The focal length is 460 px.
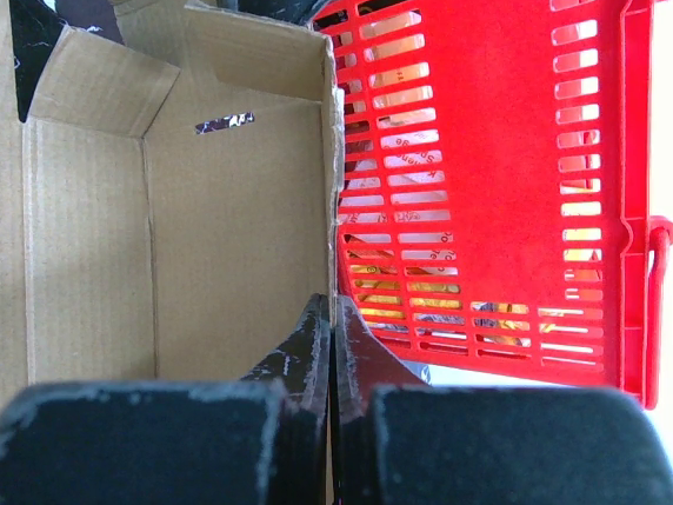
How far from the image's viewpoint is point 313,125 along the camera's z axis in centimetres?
16.5

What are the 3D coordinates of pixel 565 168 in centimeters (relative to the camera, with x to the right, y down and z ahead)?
(14.7, -5.4, 29.3)

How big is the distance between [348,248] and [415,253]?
5.9 cm

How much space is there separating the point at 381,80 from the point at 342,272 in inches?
6.40

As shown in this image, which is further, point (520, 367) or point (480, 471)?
point (520, 367)

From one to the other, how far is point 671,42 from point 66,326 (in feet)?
2.082

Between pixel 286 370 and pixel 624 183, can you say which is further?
pixel 624 183

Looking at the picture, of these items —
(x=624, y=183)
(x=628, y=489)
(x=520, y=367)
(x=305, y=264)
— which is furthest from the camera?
(x=520, y=367)

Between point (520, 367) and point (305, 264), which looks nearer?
point (305, 264)

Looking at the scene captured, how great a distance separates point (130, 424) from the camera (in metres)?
0.033

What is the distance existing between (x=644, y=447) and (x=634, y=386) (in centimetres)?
36.2

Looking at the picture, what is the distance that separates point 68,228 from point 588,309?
323 mm

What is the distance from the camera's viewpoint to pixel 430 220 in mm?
351

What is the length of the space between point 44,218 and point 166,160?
0.051 metres

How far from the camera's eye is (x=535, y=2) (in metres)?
0.261

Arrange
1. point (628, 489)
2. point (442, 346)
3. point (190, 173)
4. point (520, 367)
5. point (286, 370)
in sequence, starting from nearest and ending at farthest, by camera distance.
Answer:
1. point (628, 489)
2. point (286, 370)
3. point (190, 173)
4. point (520, 367)
5. point (442, 346)

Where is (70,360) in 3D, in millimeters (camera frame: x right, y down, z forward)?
(-101, 41, 173)

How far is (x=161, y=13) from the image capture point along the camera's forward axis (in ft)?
0.625

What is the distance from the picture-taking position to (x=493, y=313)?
36.1cm

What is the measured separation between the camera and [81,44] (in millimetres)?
162

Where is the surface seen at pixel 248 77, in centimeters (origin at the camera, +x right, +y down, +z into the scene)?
(-3.2, -6.4, 16.8)

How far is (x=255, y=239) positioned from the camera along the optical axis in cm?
17.6

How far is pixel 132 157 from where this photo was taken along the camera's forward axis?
0.644 feet
